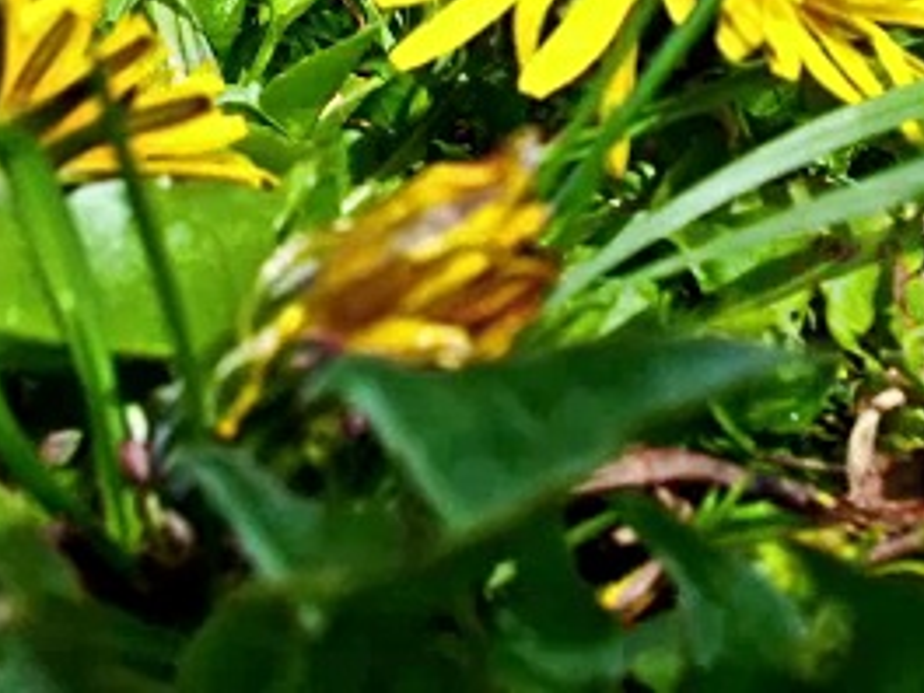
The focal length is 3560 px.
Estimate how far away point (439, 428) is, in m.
0.159
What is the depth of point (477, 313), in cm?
17.7
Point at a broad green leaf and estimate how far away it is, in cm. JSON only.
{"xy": [537, 414], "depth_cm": 16.2}
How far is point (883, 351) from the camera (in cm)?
20.9
